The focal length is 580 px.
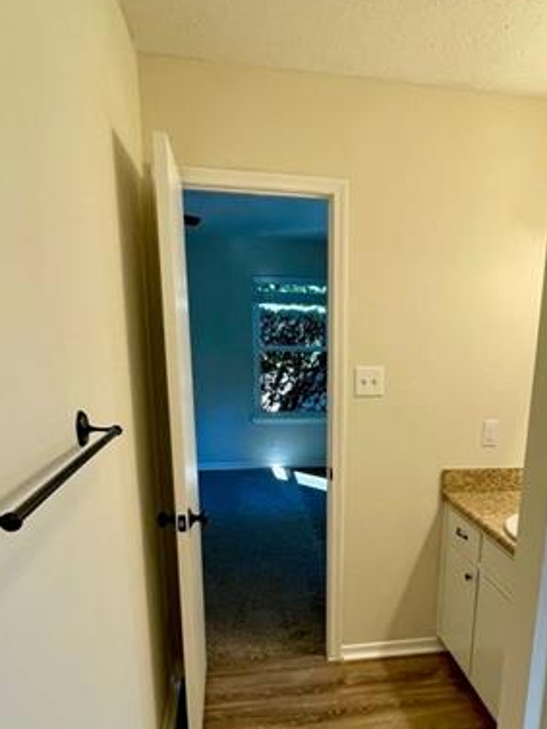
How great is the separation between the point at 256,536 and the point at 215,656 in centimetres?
167

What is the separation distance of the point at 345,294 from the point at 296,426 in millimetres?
4459

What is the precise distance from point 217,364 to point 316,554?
315 cm

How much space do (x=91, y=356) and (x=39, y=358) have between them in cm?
36

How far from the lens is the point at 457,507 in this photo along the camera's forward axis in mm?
2353

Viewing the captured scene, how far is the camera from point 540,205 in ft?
8.31

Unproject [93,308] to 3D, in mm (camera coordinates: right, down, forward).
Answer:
(-396, -99, 1504)

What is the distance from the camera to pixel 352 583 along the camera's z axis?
2.55 meters

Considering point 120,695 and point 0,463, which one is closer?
point 0,463

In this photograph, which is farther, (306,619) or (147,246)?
(306,619)

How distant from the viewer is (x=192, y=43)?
2.34 metres

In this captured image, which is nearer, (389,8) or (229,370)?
(389,8)

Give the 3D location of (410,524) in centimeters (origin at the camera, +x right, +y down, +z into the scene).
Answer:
(64, 76, 255)

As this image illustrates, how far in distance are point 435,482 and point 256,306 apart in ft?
14.2

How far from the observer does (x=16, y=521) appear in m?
0.70

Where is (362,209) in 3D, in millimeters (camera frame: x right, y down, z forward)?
(381, -574, 2482)

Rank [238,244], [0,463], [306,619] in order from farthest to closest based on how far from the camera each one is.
[238,244]
[306,619]
[0,463]

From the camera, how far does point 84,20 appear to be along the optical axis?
1.62 meters

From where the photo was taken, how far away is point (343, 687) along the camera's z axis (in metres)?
2.32

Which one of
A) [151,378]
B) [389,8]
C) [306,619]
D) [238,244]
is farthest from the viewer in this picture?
[238,244]

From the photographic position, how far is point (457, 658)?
91.2 inches

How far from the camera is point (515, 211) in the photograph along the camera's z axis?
2.53 metres

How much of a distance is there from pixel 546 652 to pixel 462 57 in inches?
78.7
